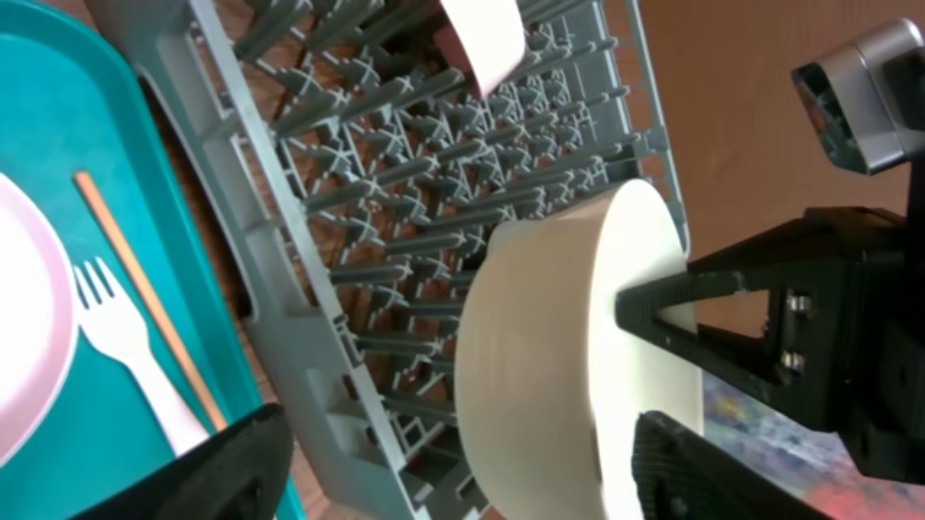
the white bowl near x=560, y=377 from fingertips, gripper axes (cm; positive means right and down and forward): 2.9, 2.1, 4.0
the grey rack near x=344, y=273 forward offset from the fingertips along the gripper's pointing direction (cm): 21.2
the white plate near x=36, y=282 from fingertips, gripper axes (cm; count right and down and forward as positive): -20.8, 3.7, 12.8
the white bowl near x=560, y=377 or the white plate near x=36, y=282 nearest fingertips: white bowl
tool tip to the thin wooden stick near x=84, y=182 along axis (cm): 16.5
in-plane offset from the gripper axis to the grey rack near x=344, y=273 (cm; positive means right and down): -8.1, 7.6
